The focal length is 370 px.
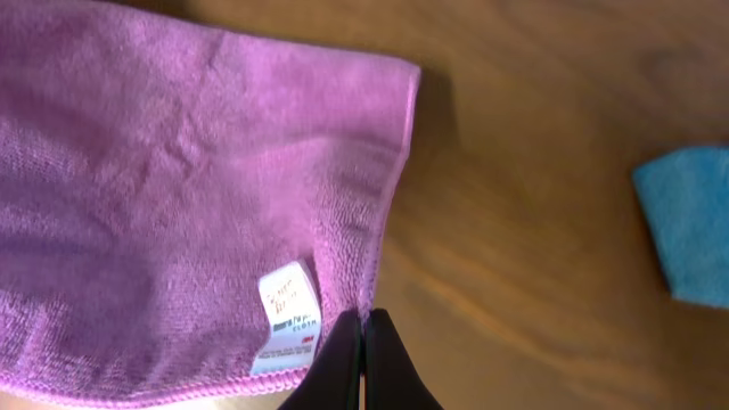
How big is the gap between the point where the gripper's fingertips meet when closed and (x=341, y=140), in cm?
17.4

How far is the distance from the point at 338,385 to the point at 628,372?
31.7 centimetres

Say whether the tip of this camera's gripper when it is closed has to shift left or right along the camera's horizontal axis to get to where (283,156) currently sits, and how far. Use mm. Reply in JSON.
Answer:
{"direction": "left", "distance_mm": 54}

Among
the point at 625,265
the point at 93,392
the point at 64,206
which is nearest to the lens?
the point at 93,392

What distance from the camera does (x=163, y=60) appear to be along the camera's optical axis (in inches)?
10.63

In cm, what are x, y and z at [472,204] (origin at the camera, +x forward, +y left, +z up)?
(28.5, -8.6, -0.1)

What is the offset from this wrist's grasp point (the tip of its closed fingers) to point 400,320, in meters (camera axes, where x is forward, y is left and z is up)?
(0.184, -0.030, -0.054)

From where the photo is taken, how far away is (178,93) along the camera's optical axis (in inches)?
10.63

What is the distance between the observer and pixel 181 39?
27.2cm

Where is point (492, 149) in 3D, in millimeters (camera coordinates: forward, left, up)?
(289, -103, 42)

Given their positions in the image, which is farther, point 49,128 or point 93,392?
point 49,128

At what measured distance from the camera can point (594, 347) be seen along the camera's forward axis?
279 mm

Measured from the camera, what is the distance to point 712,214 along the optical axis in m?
0.27

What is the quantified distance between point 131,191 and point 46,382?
12.1cm

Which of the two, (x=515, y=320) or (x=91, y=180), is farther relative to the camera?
(x=515, y=320)

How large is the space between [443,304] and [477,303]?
0.03 m

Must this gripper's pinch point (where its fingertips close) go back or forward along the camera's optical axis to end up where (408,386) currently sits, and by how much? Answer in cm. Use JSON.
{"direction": "back", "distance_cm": 3.7}

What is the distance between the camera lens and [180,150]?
26.6cm

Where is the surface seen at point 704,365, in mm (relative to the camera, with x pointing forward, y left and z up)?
(279, -261, -123)

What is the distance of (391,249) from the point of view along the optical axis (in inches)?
11.14

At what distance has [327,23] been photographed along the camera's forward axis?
0.29m

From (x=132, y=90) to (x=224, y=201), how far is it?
0.351 feet

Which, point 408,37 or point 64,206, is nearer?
point 64,206

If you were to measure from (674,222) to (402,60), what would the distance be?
0.24 metres

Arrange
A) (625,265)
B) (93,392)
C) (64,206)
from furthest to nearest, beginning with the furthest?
(625,265) → (64,206) → (93,392)

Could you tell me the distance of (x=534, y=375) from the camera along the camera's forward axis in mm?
277

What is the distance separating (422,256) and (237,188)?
5.71 inches
